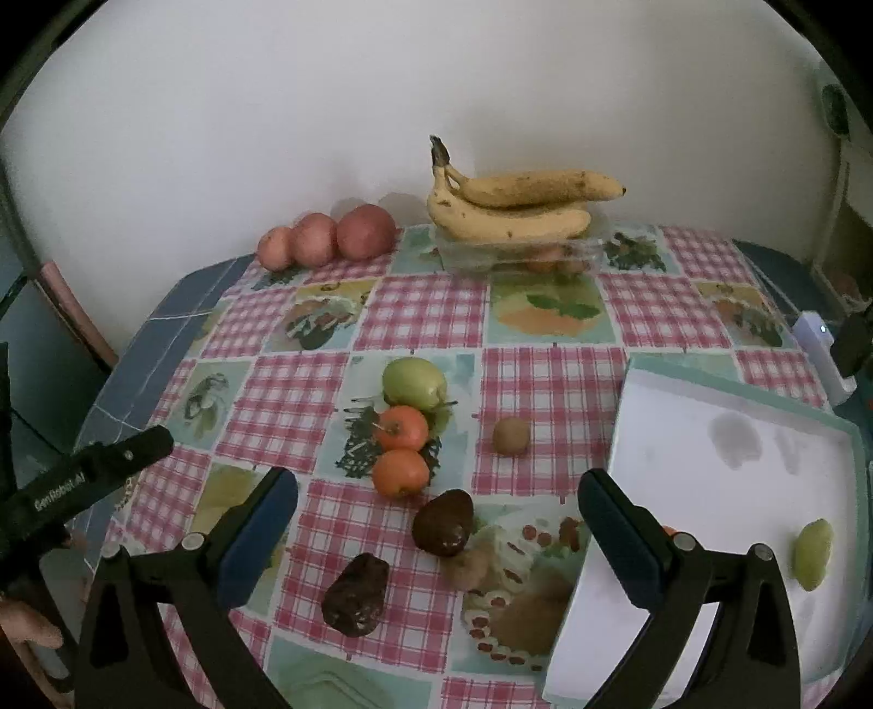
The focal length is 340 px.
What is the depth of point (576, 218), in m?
0.290
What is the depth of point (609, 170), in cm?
34.0
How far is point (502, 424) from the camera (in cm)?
21.8
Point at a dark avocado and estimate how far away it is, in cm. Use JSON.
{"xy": [443, 521], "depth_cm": 18.0}
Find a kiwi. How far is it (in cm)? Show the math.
Position in the image: (512, 435)
Opposite edges: (491, 436), (531, 436)
Size in pixels = 531 − 491 = 40 px
True size ≈ 2.7 cm
Depth = focal length × true size ÷ size in pixels = 340 × 2.7 ÷ 40 = 23.0 cm
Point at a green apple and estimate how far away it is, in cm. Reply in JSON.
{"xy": [413, 383], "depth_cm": 23.8}
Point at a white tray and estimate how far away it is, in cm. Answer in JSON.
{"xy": [710, 491], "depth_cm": 16.5}
